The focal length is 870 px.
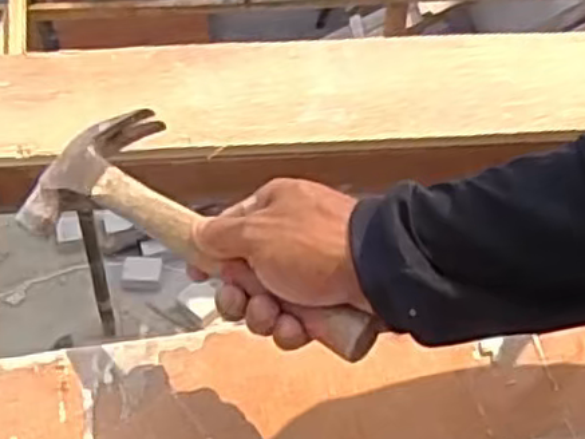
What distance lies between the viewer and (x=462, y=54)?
0.749 meters

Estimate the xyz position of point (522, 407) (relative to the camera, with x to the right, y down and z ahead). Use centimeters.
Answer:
(14.1, 11.5, 54.1)

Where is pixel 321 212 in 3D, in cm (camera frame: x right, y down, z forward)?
(1.4, -0.4, 41.3)

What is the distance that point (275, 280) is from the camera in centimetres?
42.0

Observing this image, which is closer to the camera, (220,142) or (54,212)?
(54,212)

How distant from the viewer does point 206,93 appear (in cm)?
70.9

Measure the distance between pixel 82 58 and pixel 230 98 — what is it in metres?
0.132

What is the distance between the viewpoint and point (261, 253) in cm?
41.8

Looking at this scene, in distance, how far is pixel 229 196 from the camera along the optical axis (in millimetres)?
699

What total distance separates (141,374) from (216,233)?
0.139 metres

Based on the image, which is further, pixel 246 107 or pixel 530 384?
pixel 246 107

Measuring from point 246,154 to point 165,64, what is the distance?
11.8 centimetres

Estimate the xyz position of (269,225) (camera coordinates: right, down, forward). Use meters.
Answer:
(-0.011, 0.003, 0.421)

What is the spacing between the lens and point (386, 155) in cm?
69.1

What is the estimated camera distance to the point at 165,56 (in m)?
0.737

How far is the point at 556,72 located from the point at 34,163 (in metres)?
0.436

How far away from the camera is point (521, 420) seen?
1.757 feet

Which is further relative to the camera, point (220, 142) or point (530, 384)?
point (220, 142)

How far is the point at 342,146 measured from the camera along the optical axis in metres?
0.681

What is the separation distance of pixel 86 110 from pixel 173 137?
0.271ft

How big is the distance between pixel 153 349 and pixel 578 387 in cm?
27.0
